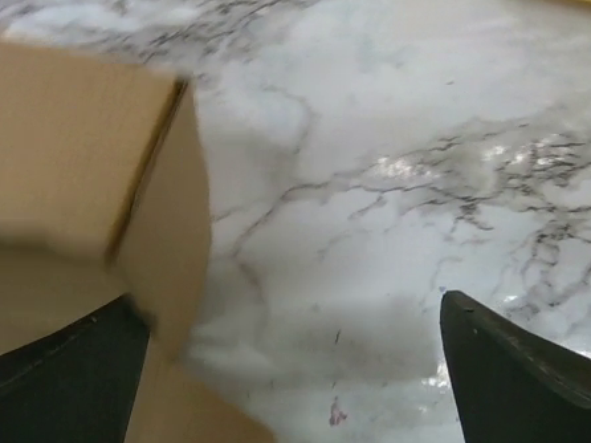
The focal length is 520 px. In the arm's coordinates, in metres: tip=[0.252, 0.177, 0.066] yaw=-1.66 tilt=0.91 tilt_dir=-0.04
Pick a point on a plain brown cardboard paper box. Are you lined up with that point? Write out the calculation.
Plain brown cardboard paper box: pixel (47, 174)
Going straight down, the gripper lands at: (306, 291)
Gap right in the picture ~ -0.045 m
Gap up in the picture ~ 0.030 m
Picture right, in the arm's axes = (cos(yaw), sin(yaw)) = (cos(-1.66), sin(-1.66)) = (-0.089, -0.996)
Picture up, in the arm's axes = (-sin(yaw), cos(yaw)) = (0.996, -0.089)
Move = gap right * picture right + gap up * picture up = -0.045 * (-0.089, -0.996) + 0.030 * (0.996, -0.089) = (0.034, 0.042) m
Target = tip + move = (0.252, 0.177) + (0.034, 0.042) = (0.286, 0.219) m
Length of the move = sqrt(0.034**2 + 0.042**2) = 0.054 m
Lined up (within 0.02 m)? 0.054 >= 0.02, so no
